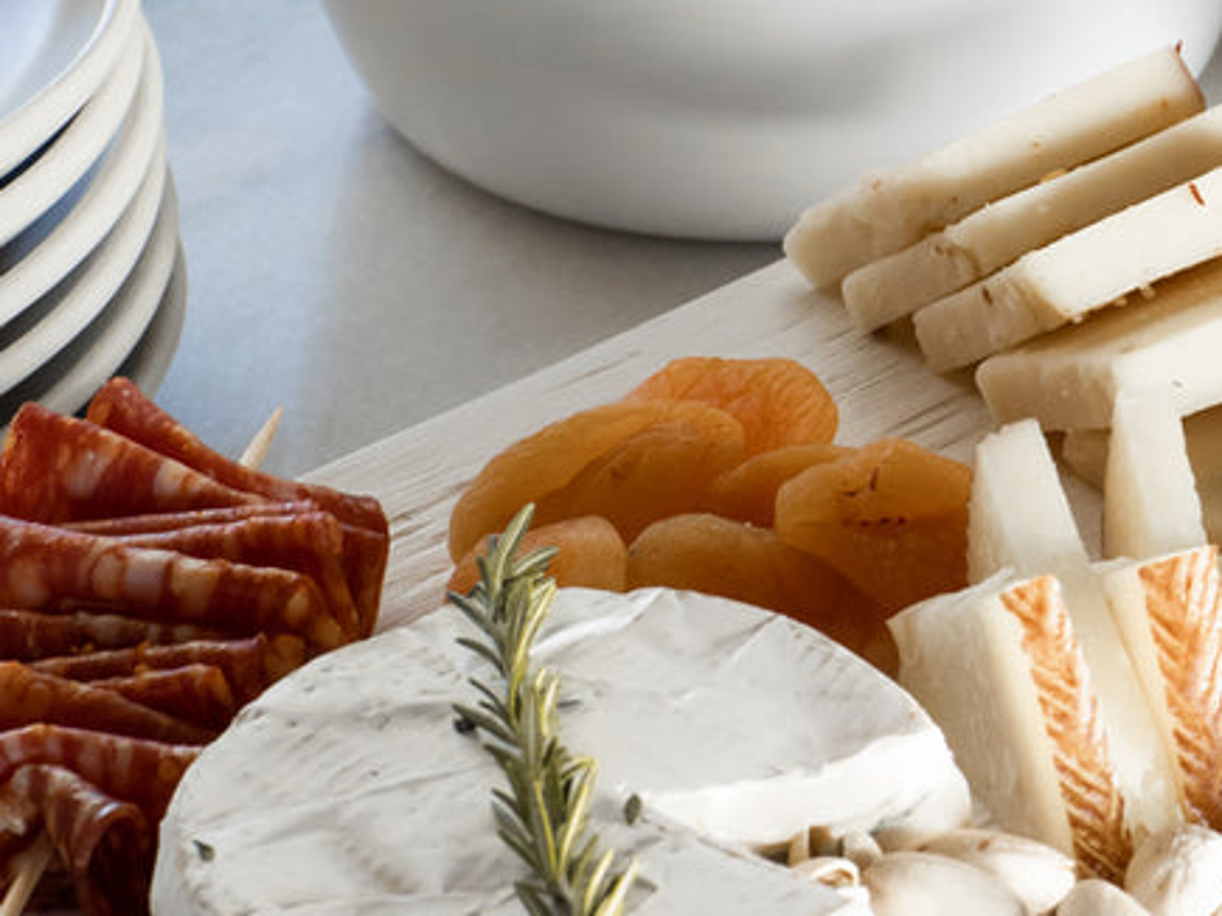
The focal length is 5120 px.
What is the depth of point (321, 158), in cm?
107.7
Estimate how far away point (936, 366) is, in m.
0.88
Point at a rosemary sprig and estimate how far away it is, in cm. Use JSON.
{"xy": [537, 760], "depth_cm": 68.4}
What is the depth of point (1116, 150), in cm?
89.0
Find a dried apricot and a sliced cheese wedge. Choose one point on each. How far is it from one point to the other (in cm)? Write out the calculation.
Dried apricot: at (552, 462), depth ≈ 82.2 cm
Sliced cheese wedge: at (1144, 248), depth ≈ 84.7 cm
Difference in the image plane ≈ 10.2 cm
Depth difference = 84.7 - 82.2 = 2.5 cm
Distance = √(difference in the image plane² + depth difference²) = √(10.2² + 2.5²) = 10.5 cm
